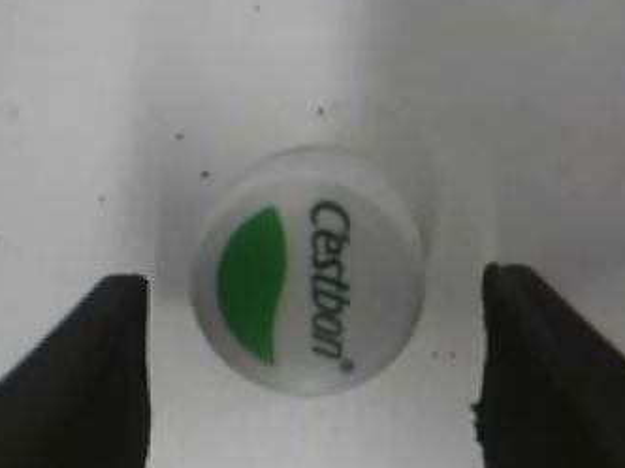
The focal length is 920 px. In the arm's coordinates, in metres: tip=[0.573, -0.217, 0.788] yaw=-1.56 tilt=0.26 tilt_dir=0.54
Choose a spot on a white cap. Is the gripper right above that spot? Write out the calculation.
White cap: pixel (305, 271)
Spot straight below the gripper: (315, 346)
Offset right in the image ~ 0.000 m
Offset up in the image ~ 0.013 m
Image right, in the arm's axes = (cos(yaw), sin(yaw)) = (cos(-1.56), sin(-1.56)) = (0.011, -1.000)
Image up, in the arm's axes = (-sin(yaw), cos(yaw)) = (1.000, 0.011)
Move = offset right * image right + offset up * image up = 0.000 * (0.011, -1.000) + 0.013 * (1.000, 0.011) = (0.013, 0.000) m
New position = tip + move = (0.573, -0.217) + (0.013, 0.000) = (0.586, -0.217) m
Distance to move = sqrt(0.013**2 + 0.000**2) = 0.013 m
Lined up (within 0.02 m)? 0.013 < 0.02, so yes
